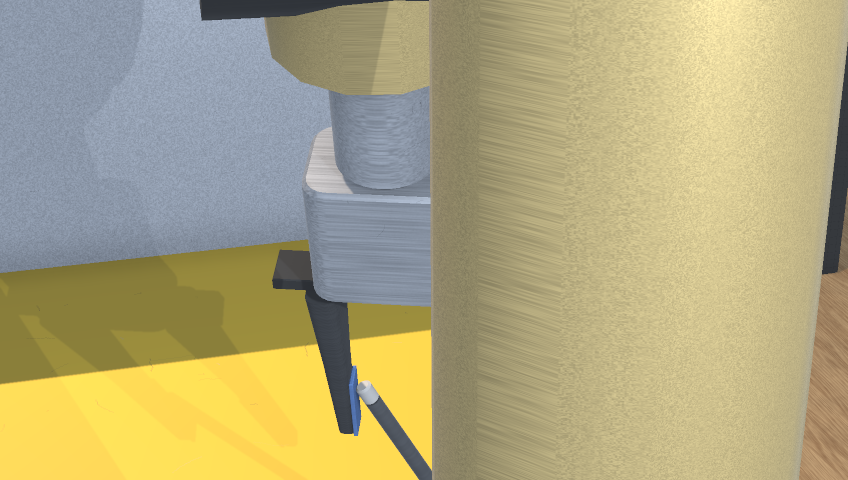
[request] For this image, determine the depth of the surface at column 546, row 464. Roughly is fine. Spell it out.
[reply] twenty-eight centimetres
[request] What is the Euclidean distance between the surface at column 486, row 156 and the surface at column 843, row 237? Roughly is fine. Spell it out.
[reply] three hundred six centimetres
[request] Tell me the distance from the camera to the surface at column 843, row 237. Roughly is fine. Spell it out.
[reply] three hundred nineteen centimetres
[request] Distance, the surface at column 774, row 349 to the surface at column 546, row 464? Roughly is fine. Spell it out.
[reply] five centimetres
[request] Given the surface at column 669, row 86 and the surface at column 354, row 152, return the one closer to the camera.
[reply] the surface at column 669, row 86
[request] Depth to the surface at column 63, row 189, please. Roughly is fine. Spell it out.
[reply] one hundred eighteen centimetres
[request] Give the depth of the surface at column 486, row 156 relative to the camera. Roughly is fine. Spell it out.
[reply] twenty-six centimetres
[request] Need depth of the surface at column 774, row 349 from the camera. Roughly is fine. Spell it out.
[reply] twenty-eight centimetres
